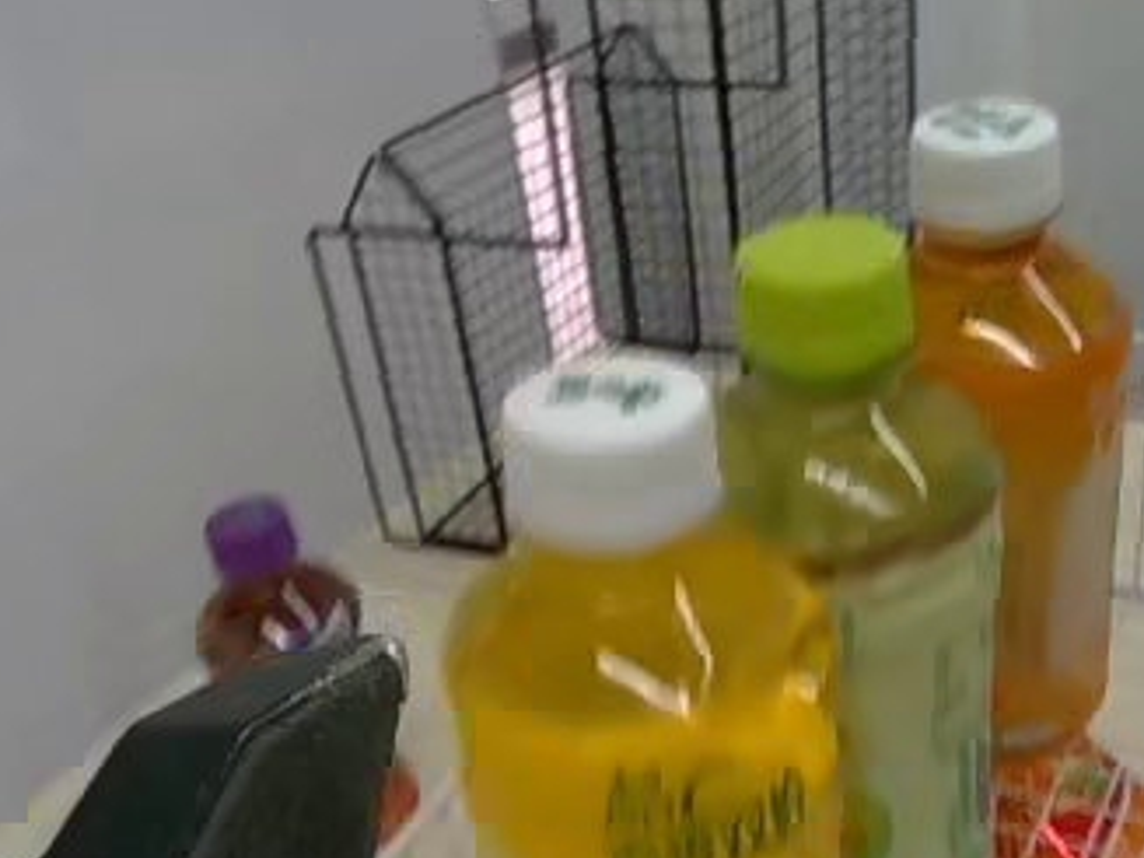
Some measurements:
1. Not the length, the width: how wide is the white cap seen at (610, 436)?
3.0 centimetres
